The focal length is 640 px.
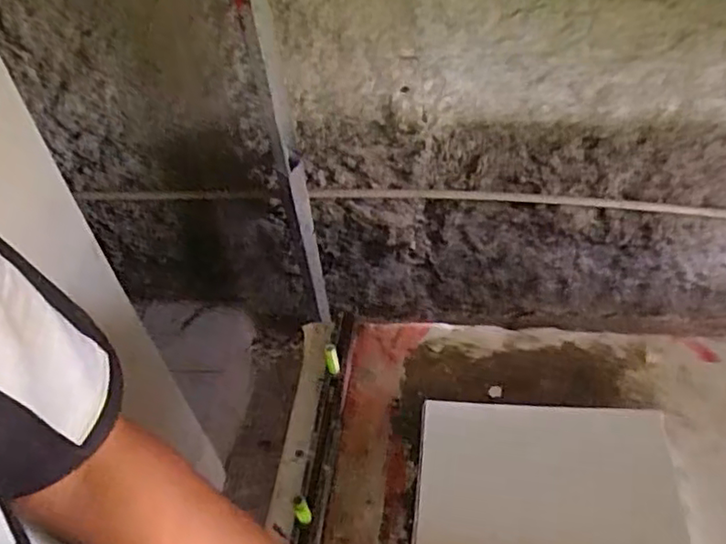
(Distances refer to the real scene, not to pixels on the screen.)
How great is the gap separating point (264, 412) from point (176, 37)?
0.906 m

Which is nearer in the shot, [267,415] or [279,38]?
[279,38]

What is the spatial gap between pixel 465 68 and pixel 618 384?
777 mm

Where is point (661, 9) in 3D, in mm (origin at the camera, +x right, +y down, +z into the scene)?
(552, -483, 1180)

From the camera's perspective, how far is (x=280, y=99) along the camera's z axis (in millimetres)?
1393

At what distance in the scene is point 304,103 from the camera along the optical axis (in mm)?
1383

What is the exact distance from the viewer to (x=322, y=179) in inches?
60.37

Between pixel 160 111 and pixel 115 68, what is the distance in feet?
0.366

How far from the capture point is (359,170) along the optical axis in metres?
1.496

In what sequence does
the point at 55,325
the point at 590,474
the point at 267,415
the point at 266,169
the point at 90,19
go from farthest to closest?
the point at 267,415, the point at 266,169, the point at 90,19, the point at 590,474, the point at 55,325

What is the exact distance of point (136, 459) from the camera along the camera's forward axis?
43.6 cm

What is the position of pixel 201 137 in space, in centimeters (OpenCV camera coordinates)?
(-34.5, -28.6, 143.0)

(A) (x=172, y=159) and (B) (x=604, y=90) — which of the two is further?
(A) (x=172, y=159)

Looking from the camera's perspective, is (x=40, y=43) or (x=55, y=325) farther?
(x=40, y=43)

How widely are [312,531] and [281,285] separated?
1137 millimetres

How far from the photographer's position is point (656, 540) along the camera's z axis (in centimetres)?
58.5

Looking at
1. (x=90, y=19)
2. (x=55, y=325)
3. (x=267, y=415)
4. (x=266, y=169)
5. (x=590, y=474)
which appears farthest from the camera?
(x=267, y=415)

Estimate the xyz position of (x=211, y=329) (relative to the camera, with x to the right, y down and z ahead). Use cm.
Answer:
(-40.7, 15.9, 175.4)

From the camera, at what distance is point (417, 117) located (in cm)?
138.1

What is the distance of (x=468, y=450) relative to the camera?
0.689m

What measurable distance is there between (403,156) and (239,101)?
0.368m

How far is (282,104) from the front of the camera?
4.610 ft

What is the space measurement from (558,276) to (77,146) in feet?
3.939
